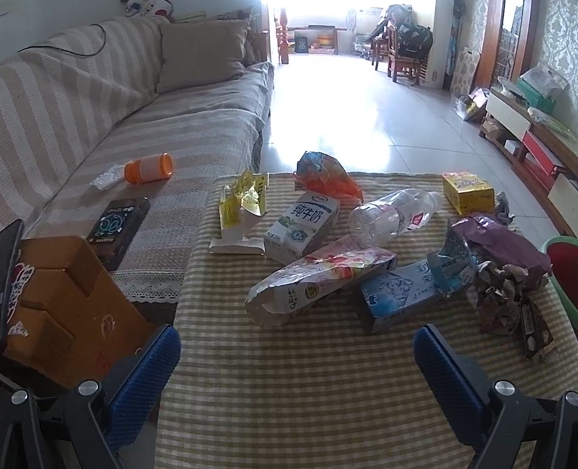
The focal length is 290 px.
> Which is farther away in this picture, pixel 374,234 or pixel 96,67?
pixel 96,67
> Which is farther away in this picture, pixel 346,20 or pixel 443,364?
pixel 346,20
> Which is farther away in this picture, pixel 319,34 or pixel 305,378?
pixel 319,34
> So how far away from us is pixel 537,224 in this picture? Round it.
about 1.05 metres
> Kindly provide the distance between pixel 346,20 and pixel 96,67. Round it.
about 4.22 metres
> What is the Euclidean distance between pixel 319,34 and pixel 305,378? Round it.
about 4.79 metres
